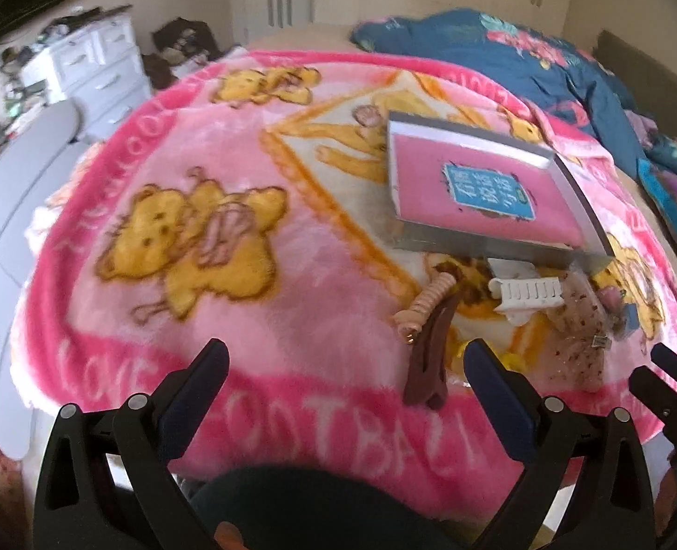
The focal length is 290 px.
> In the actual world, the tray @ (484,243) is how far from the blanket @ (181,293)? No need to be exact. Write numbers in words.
Twenty-eight centimetres
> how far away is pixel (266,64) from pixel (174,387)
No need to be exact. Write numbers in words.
Sixty-seven centimetres
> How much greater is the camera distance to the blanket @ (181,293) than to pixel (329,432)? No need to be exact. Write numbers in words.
Seven centimetres
